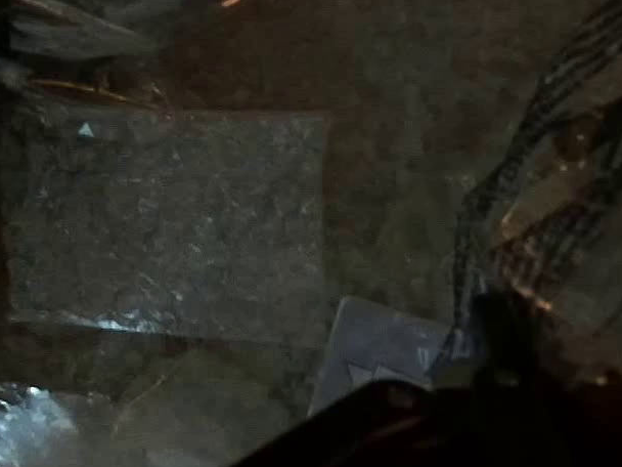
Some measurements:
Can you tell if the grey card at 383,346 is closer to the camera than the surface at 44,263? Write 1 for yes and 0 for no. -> 1
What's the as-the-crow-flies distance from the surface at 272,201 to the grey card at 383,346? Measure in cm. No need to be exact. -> About 6 cm.
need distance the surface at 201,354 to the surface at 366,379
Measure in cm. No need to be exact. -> About 6 cm.
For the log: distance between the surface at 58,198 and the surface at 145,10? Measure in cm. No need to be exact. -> About 10 cm.
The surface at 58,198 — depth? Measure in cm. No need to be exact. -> About 29 cm.
